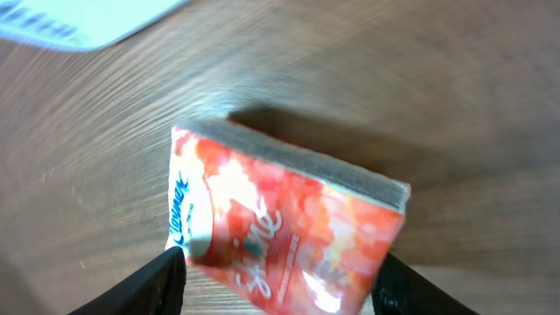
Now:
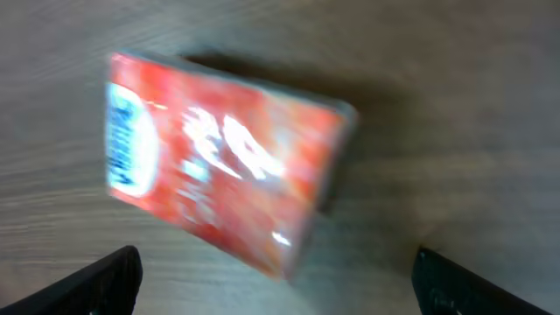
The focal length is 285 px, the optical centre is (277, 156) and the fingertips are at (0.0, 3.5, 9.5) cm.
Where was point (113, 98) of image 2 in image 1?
[175, 172]
